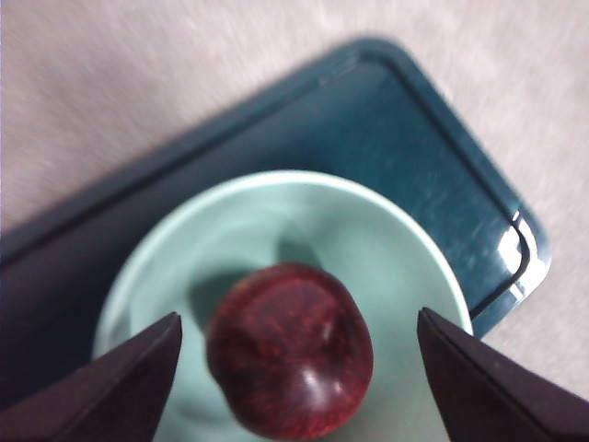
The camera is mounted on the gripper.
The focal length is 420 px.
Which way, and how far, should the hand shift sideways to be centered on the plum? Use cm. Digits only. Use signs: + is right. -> -0.4
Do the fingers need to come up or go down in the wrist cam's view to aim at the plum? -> down
